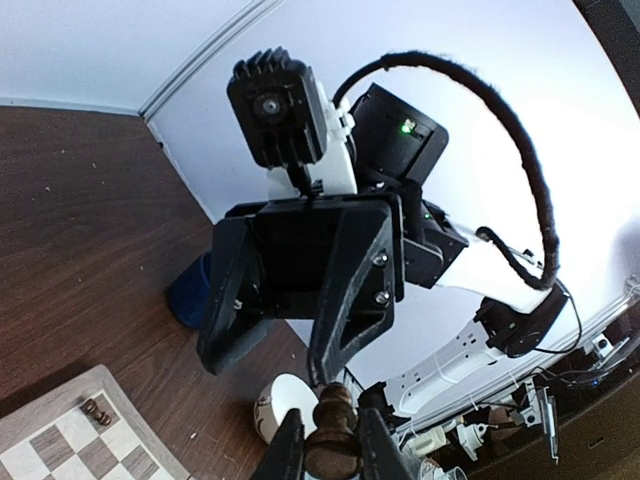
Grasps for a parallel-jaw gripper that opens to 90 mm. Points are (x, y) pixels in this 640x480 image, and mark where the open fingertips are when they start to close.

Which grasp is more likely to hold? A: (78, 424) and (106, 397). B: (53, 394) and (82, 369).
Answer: A

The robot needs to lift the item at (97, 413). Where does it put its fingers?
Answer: [[86, 425], [105, 403]]

